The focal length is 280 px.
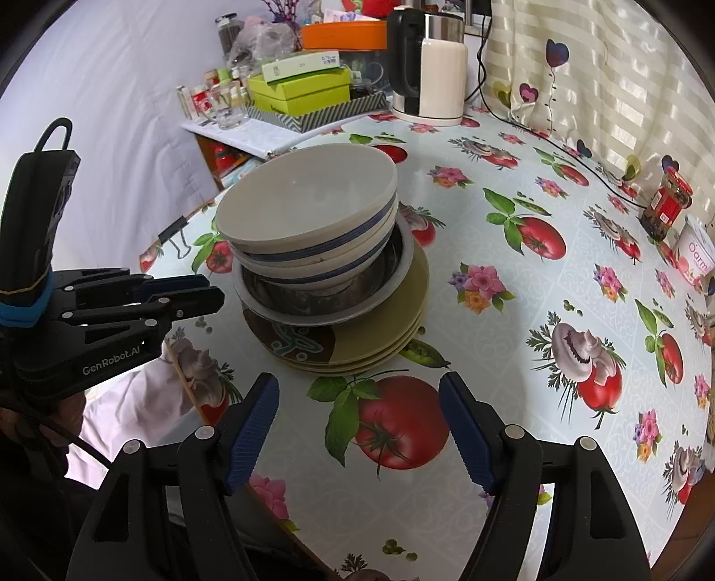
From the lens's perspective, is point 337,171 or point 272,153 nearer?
point 337,171

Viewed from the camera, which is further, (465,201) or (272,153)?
(272,153)

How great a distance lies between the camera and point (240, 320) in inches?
9.08

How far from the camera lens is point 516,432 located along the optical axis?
0.069m

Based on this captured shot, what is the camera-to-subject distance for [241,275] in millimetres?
178

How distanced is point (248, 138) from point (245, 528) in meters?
0.620

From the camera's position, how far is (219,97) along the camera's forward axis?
49.3 centimetres

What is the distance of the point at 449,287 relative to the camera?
231 mm

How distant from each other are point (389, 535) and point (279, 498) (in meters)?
0.078

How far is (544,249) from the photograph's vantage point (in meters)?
0.247

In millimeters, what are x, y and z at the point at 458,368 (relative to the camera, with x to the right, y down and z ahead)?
(76, 48, 193)

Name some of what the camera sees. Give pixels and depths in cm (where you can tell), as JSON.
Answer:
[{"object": "steel bowl", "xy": [326, 295], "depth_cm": 15.9}, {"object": "electric kettle", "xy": [429, 72], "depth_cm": 33.5}, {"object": "cup", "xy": [695, 255]}, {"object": "jar", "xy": [666, 206]}]

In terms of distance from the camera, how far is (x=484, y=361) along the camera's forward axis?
0.632 feet

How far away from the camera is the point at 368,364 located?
0.179 metres

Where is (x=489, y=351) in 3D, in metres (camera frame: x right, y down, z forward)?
(0.104, 0.037, 0.197)

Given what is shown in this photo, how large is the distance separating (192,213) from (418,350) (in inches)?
14.12

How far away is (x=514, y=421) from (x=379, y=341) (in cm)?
12.0
